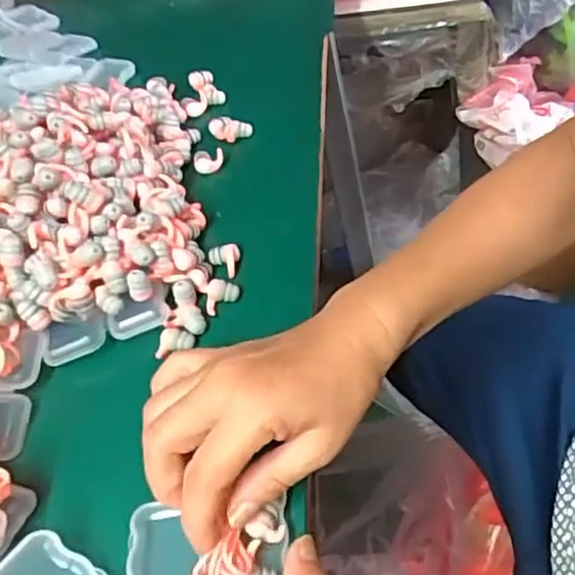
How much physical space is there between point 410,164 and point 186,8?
640mm

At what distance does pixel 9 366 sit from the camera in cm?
39.8

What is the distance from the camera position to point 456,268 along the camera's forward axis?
343 mm

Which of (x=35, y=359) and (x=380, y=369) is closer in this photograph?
(x=380, y=369)

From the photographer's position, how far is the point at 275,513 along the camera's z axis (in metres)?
0.329

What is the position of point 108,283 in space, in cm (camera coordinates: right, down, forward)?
(-10.3, -0.4, 40.9)

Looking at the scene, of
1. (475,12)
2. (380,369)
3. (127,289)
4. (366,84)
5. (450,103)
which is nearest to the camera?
(380,369)

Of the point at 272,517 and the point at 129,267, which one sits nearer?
the point at 272,517

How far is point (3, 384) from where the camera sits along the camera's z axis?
0.412 m

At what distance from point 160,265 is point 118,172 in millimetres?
90

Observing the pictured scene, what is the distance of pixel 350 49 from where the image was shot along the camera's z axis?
800 millimetres

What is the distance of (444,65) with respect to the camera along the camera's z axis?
816 millimetres

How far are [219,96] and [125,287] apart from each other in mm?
231

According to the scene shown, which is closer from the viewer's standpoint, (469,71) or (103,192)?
(103,192)

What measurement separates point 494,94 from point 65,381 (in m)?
0.651

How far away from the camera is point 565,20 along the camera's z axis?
0.788m

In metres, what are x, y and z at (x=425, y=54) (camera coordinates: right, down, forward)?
(0.184, -0.309, 0.807)

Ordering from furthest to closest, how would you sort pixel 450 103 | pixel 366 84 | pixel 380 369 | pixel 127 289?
1. pixel 450 103
2. pixel 366 84
3. pixel 127 289
4. pixel 380 369

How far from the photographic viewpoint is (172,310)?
42.7 cm

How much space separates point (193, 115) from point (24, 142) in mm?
147

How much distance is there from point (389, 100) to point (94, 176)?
0.537 metres

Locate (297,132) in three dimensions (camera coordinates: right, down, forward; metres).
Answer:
(0.017, -0.213, 0.869)

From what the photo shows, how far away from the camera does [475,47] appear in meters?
0.775
